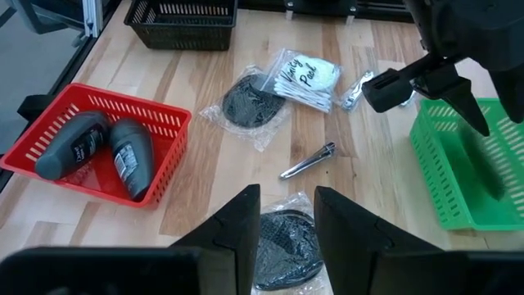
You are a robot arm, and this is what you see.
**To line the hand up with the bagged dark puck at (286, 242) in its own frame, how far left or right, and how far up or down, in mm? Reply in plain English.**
Move 14 millimetres right and 127 millimetres down.

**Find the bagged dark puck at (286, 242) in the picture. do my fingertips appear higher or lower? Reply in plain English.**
In the picture, the fingertips appear higher than the bagged dark puck at (286, 242).

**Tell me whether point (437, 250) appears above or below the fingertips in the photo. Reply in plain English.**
In the photo, point (437, 250) is below the fingertips.

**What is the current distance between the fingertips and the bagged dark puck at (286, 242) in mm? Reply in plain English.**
177 millimetres away.

